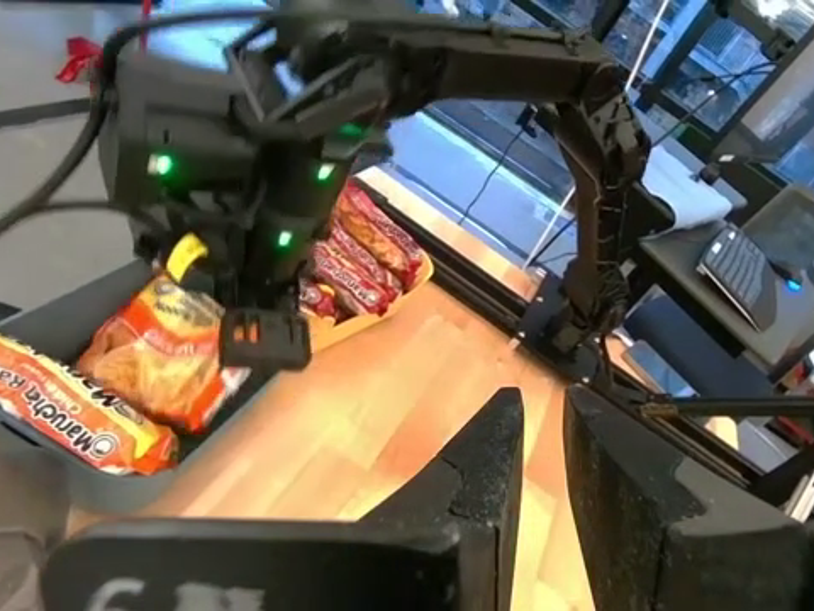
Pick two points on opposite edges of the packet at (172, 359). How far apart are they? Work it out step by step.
Physical span ≈ 10.7 cm
Opposite edges: (119, 312), (221, 402)
Span in pixels = √((221 - 119)² + (402 - 312)²) = 136 px
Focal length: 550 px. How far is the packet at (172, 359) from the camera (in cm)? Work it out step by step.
Distance from the camera = focal length · physical span / span in pixels = 550 · 10.7 / 136 = 43.3 cm
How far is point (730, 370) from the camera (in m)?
1.69
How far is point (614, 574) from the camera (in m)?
0.07
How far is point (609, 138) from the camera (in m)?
0.45
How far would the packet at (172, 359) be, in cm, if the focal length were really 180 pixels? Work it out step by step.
Distance from the camera = focal length · physical span / span in pixels = 180 · 10.7 / 136 = 14.2 cm
